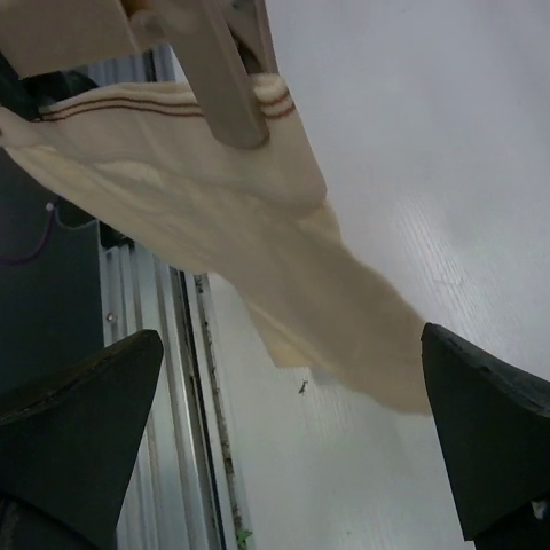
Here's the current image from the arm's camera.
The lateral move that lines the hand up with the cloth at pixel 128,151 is 3.1 inches to the left.
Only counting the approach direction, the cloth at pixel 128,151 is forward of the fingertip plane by 4.1 inches.
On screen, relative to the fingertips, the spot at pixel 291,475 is lower.
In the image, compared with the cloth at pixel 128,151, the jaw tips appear lower.
